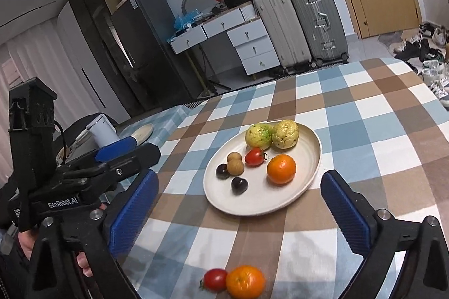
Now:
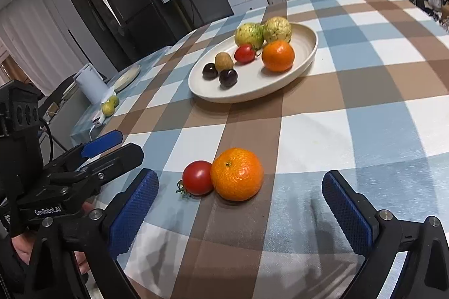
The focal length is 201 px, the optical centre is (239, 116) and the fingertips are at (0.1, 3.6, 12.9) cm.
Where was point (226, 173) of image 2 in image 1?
[237, 285]
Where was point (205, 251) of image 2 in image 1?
out of view
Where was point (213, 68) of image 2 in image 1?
[225, 171]
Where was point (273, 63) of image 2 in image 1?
[277, 177]
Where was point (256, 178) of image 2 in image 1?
[259, 288]
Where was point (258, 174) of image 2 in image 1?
[261, 285]
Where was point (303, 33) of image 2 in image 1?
[309, 136]
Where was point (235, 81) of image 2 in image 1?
[245, 189]
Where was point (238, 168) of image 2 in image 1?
[246, 281]
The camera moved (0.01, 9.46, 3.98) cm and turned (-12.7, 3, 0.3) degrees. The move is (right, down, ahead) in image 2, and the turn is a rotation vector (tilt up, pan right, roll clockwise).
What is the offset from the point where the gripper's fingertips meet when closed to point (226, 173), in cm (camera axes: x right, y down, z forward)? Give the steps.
Match in image 1: (237, 285)
Lens distortion: too large to triangulate
Depth ≈ 14.5 cm
Right of the camera = (x - centre x) × depth / focal length = (226 - 239) × 14.5 / 201 = -0.9 cm
Down from the camera = (y - centre y) × depth / focal length = (173 - 116) × 14.5 / 201 = 4.1 cm
From the fingertips = (right, down, depth) - fingertips = (-0.9, 4.1, 14.5) - (0.1, 3.6, 12.9) = (-1.0, 0.5, 1.6) cm
Between the fingers? maybe
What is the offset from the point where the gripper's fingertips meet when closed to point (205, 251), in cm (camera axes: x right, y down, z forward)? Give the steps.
Match in image 1: out of view, so can't triangulate
Depth ≈ 13.4 cm
Right of the camera ≈ -2.7 cm
Down from the camera ≈ 11.0 cm
From the fingertips = (right, down, depth) - fingertips = (-2.7, 11.0, 13.4) - (0.1, 3.6, 12.9) = (-2.8, 7.4, 0.5) cm
Between the fingers? no
